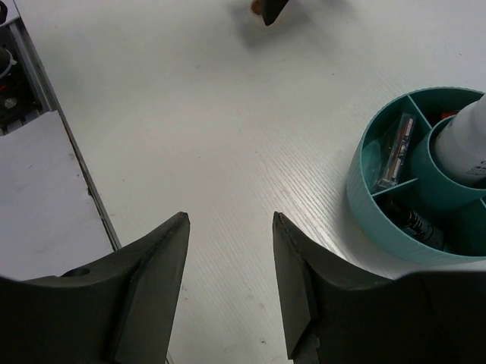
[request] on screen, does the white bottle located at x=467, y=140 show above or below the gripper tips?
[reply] In the frame, the white bottle located at x=467, y=140 is above the gripper tips.
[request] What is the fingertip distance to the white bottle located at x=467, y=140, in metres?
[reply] My estimate: 0.16 metres.
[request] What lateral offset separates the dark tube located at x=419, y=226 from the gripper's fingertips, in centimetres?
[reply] Approximately 15 centimetres right.
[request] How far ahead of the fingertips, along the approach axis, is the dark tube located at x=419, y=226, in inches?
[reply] 2 inches.
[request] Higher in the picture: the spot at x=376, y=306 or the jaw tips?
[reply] In the picture, the jaw tips appear higher than the spot at x=376, y=306.
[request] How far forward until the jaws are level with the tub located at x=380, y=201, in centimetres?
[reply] Approximately 6 centimetres.
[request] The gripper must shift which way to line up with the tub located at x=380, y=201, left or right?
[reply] Right for the tub located at x=380, y=201.
